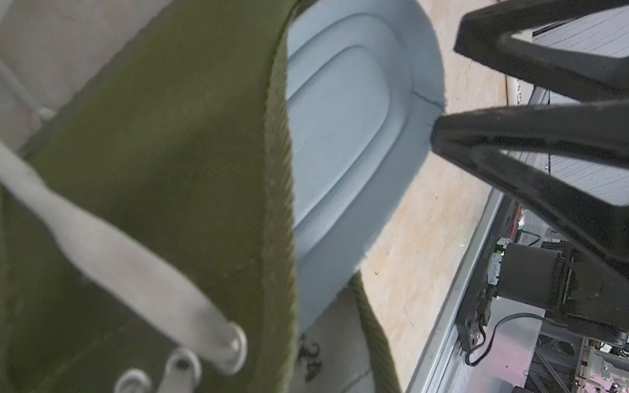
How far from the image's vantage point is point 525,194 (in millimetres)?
127

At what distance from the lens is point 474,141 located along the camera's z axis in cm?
12.2

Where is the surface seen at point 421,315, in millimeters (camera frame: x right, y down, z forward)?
(88, 97, 356)

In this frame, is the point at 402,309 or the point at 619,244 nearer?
the point at 619,244

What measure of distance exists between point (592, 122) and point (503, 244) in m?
0.40

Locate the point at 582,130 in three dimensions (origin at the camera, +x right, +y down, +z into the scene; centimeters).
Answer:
(6.3, -1.5, 10.5)

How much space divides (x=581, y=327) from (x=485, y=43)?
1.260ft

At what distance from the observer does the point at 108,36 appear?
104 mm

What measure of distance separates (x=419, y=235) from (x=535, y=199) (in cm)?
20.3

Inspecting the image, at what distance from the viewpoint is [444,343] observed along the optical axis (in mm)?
405

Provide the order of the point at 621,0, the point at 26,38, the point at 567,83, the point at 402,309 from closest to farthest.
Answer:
the point at 26,38 → the point at 621,0 → the point at 567,83 → the point at 402,309

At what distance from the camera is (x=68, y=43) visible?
0.10 meters

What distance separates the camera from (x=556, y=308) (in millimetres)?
437

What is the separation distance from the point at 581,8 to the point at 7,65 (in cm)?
16.1

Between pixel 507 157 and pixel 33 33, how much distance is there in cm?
13.7

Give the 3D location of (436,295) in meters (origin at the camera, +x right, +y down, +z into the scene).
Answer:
(0.107, 0.085, 0.380)

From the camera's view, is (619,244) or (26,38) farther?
(619,244)

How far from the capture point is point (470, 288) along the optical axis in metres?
0.45

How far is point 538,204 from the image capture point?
0.13 metres

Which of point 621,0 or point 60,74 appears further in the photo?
point 621,0

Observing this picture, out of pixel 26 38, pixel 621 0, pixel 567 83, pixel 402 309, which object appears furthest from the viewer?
pixel 402 309

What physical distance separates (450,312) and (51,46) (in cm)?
40.8

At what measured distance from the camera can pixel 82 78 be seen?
0.325 ft
